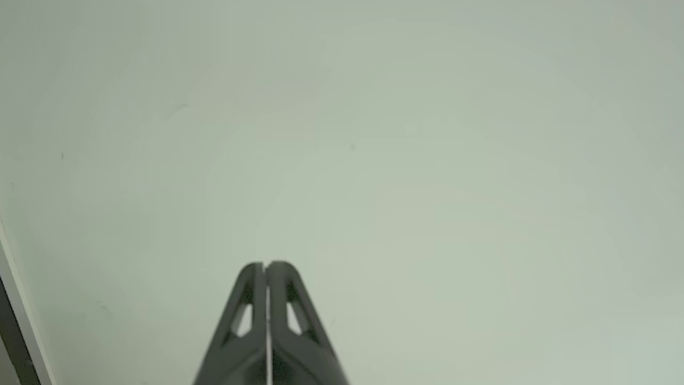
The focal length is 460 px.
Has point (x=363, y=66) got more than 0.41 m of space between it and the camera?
yes
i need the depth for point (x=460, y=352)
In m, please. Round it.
0.86 m
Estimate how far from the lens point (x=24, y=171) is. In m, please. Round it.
0.60 m
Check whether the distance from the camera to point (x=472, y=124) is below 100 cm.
yes
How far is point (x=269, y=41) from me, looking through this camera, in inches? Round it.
23 in
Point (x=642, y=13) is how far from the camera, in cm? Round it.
63 cm
